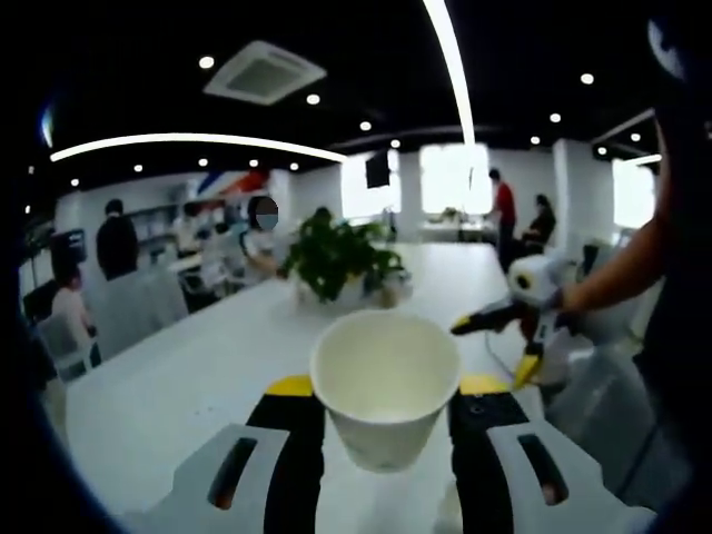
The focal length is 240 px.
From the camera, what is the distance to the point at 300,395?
0.286 feet

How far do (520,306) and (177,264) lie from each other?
133.09 inches

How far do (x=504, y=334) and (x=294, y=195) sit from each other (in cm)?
709.3

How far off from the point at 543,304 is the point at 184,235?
13.841ft

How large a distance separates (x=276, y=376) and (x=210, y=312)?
1.978ft

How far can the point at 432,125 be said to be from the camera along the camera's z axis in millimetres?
3920

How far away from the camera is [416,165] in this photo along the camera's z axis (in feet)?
16.977

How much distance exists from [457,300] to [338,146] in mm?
5213

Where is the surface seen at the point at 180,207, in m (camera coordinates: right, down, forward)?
(-3.902, -1.296, 3.286)

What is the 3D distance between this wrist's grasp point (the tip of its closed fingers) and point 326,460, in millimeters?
272

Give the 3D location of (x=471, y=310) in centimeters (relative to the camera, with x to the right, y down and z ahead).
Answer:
(28.6, 11.7, 70.0)

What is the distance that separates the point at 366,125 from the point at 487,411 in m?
4.321

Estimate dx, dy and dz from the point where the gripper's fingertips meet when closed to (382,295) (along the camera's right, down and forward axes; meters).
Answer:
(0.011, 0.022, 0.664)

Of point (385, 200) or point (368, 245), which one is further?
point (385, 200)

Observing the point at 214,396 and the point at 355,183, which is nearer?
the point at 214,396

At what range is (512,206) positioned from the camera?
133.00 inches

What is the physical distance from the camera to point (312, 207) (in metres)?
6.566

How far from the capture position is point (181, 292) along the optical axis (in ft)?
6.434

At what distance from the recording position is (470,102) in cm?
303.1

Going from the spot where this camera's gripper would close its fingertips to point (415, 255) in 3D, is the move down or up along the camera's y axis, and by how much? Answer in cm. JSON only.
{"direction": "up", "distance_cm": 17.0}

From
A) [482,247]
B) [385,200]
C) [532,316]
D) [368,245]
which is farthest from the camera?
[385,200]

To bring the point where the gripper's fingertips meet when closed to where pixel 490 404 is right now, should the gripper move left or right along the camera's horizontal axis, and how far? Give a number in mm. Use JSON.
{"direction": "right", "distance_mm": 43}

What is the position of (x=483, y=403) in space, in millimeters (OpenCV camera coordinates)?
(38, 48, 72)

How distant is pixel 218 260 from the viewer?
2.274m

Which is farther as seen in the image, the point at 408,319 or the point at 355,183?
the point at 355,183

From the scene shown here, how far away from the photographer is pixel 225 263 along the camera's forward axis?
7.733 feet

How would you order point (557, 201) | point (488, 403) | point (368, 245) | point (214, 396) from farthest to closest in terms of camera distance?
point (557, 201)
point (368, 245)
point (214, 396)
point (488, 403)
